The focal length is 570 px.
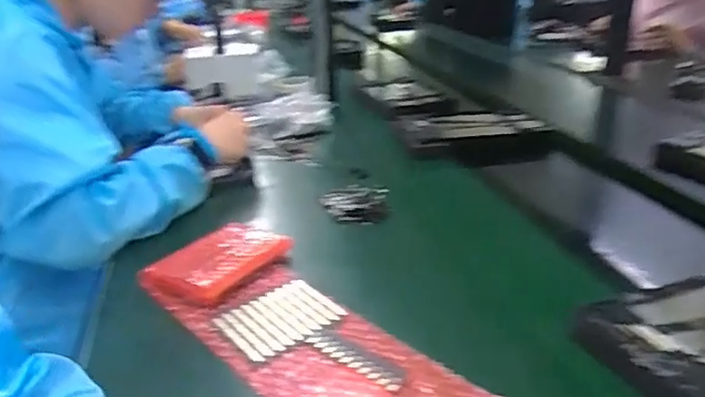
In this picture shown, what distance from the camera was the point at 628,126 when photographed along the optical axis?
1259 millimetres

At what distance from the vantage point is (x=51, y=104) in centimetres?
64.5

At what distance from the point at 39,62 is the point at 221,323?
37.7 centimetres

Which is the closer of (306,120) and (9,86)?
(9,86)

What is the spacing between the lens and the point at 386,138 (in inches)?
36.95

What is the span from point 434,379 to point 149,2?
2.185 ft

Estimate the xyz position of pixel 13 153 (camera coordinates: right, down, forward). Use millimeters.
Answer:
(-364, -48, 613)

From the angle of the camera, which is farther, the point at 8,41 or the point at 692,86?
the point at 692,86

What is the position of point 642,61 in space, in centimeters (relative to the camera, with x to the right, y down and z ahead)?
(80.4, -37.9, 158.4)

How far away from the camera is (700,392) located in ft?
1.30

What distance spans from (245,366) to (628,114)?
3.618 feet

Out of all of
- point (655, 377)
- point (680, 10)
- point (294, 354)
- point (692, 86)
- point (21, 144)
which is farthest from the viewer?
point (680, 10)

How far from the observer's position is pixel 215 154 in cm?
79.4

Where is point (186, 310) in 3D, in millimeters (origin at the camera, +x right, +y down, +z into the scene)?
(-157, 106, 540)

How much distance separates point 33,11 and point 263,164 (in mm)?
361

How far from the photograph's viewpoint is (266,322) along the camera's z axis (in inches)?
20.38

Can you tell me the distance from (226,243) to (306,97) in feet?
1.57

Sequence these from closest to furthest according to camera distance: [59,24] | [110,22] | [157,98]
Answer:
1. [59,24]
2. [110,22]
3. [157,98]

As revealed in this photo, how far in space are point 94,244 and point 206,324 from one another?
7.81 inches

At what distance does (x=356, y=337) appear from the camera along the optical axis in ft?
1.60

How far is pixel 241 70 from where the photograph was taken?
1231mm

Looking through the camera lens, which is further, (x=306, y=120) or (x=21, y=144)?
(x=306, y=120)

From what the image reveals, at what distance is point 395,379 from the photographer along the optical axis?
0.45m
